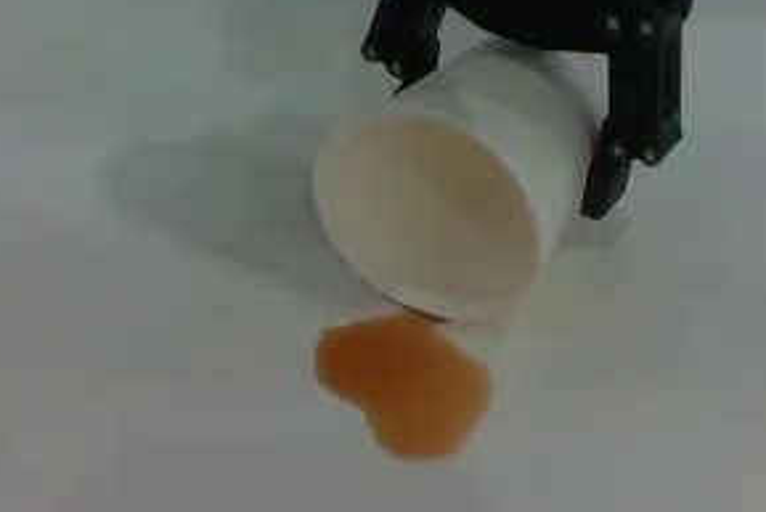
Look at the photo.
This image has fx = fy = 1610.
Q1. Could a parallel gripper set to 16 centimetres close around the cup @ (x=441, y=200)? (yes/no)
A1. Yes.

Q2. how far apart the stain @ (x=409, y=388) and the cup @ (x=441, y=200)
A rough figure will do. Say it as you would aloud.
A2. Five centimetres.

